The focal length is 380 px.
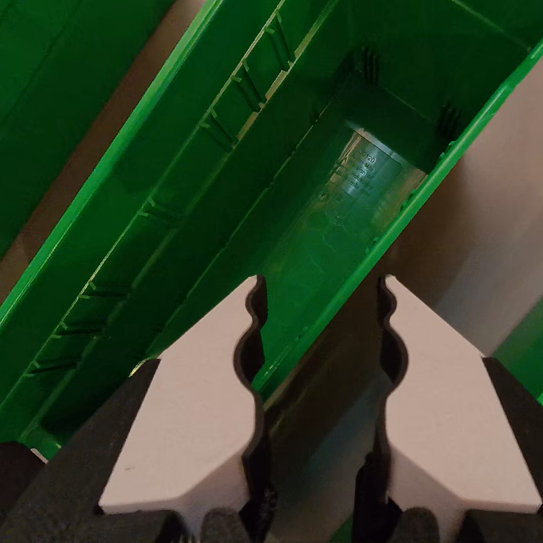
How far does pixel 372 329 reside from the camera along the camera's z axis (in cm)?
21.9

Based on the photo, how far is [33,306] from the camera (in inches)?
6.62

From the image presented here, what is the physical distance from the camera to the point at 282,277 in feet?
0.777

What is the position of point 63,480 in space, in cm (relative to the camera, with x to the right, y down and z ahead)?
(-3.5, 3.6, 6.7)

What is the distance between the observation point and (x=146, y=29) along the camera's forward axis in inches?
10.74

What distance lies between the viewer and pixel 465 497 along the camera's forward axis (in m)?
0.055

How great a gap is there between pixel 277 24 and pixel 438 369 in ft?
0.518

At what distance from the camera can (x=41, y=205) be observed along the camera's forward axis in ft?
0.965

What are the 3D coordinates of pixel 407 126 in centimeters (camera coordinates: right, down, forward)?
(8.3, -8.3, 22.4)

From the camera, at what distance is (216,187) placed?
0.208 m

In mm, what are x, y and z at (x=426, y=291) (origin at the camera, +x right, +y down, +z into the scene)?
(93, 13, 212)

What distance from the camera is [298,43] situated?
0.191 metres

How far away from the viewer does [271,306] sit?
0.237m
